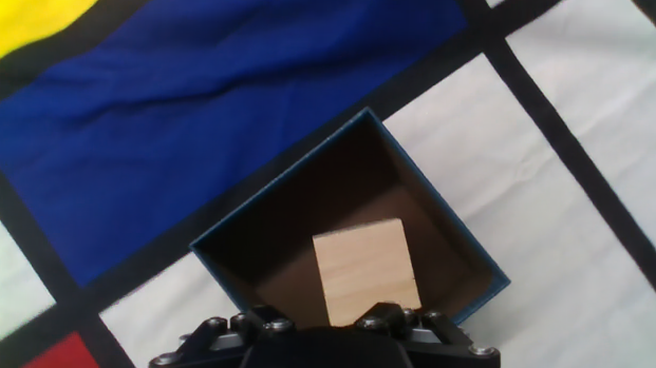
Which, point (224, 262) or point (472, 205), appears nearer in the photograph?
point (224, 262)

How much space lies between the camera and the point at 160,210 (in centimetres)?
36.9

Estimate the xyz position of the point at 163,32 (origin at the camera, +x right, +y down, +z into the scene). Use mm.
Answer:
(-129, -119, 376)

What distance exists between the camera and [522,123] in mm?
383

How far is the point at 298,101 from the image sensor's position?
378mm

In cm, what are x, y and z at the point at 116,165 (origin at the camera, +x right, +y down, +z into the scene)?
(-16.2, -1.5, 37.0)

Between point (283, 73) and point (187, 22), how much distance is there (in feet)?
0.277

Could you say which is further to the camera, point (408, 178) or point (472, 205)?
point (472, 205)

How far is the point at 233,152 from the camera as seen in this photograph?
374 mm

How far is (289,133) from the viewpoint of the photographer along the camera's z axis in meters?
0.377

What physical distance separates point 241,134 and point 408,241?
15.6cm

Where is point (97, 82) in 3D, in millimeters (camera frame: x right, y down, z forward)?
(-178, -79, 373)

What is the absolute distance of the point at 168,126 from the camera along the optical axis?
0.374m

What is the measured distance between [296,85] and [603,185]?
0.848 feet

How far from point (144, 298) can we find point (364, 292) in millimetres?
172

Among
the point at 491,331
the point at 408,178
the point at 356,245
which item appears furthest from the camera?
the point at 491,331

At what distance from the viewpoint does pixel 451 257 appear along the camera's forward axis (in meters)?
0.372

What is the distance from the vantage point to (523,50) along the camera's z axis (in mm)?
388

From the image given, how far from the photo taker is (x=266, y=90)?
37.8 cm

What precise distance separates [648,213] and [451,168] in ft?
0.532

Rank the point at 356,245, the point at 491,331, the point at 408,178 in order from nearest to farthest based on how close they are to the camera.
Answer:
the point at 356,245 → the point at 408,178 → the point at 491,331

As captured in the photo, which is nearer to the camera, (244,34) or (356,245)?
(356,245)

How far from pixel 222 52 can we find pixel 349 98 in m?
0.106
